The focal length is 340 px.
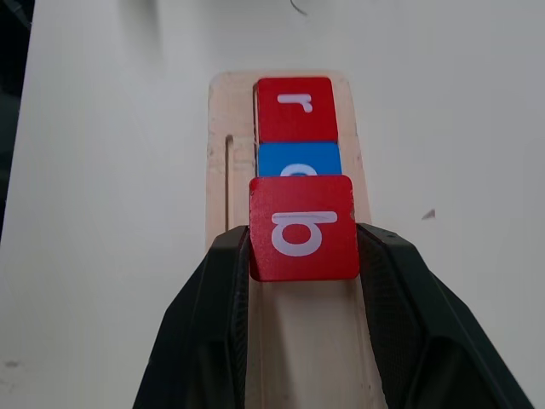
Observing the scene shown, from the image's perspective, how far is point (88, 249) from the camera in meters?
0.127

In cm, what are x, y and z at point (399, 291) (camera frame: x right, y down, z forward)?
(2.7, 1.8, 6.8)

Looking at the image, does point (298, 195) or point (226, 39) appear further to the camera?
point (226, 39)

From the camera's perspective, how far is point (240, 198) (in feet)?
0.404

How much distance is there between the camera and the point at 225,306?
64 mm

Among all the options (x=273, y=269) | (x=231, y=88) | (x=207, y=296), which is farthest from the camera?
(x=231, y=88)

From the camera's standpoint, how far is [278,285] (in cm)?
11.0

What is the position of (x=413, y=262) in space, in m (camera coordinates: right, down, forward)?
(0.031, 0.013, 0.073)

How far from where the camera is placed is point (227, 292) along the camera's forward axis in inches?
2.64

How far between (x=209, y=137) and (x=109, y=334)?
79mm

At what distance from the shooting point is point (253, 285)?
0.367 feet

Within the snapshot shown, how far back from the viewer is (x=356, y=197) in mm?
130

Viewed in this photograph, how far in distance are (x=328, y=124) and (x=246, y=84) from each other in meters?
0.041

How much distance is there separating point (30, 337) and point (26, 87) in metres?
0.107

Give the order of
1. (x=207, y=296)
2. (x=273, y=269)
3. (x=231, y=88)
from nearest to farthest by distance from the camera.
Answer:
1. (x=207, y=296)
2. (x=273, y=269)
3. (x=231, y=88)

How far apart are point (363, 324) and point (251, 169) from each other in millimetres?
65

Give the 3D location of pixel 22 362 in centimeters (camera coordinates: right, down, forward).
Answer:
(-8.3, 5.4, 11.3)

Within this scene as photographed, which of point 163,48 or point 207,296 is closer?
point 207,296

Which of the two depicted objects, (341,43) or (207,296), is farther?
(341,43)

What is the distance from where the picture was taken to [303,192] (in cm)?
9.8

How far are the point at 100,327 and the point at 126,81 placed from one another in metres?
0.104

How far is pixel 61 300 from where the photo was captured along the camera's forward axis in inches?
4.75
